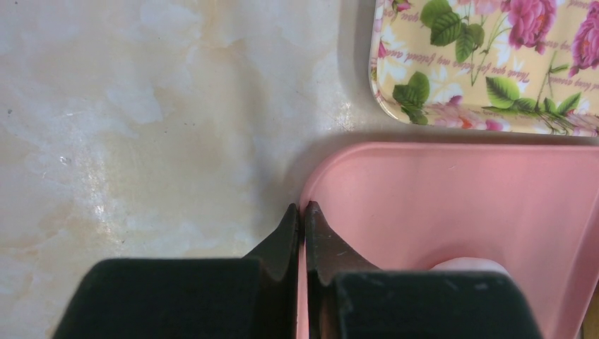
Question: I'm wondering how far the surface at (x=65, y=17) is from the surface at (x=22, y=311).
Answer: 12.6cm

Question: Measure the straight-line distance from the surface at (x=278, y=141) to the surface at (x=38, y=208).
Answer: 10.2cm

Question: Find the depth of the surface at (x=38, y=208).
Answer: 12.3cm

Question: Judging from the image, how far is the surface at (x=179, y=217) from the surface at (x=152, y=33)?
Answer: 7.8cm

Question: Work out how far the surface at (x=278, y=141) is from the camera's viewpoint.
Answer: 14.1cm

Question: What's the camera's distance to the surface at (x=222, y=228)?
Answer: 14.6cm

